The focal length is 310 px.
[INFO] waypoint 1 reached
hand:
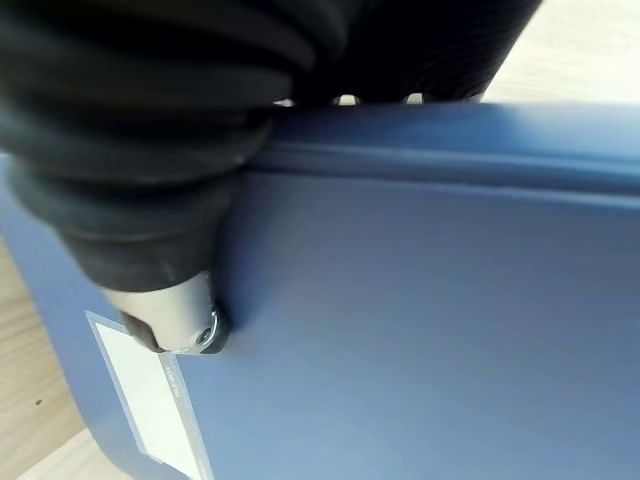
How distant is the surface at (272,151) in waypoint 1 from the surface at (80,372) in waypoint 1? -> Approximately 18.9 centimetres.
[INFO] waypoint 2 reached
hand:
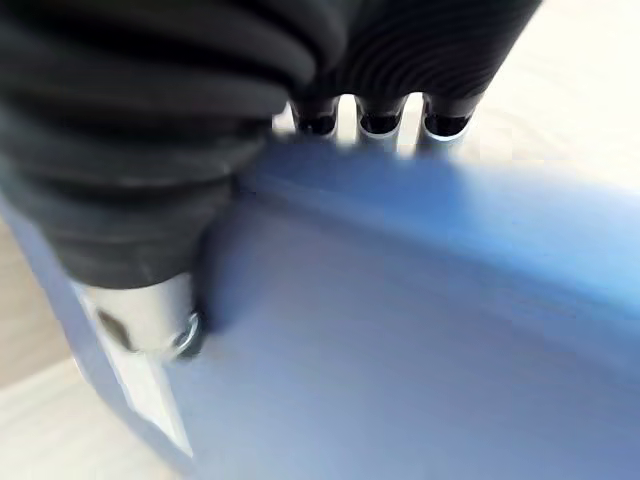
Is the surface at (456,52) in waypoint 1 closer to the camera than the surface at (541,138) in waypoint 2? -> Yes.
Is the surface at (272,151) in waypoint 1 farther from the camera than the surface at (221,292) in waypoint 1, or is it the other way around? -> The surface at (221,292) in waypoint 1.
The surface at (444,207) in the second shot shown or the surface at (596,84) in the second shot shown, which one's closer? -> The surface at (444,207) in the second shot shown.
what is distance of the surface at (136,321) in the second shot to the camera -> Approximately 9.7 centimetres.
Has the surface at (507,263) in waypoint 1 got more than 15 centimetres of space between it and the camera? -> No.
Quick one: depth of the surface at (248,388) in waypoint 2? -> Approximately 13.9 centimetres.
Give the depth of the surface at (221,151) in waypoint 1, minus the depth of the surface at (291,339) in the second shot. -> -4.4 centimetres.
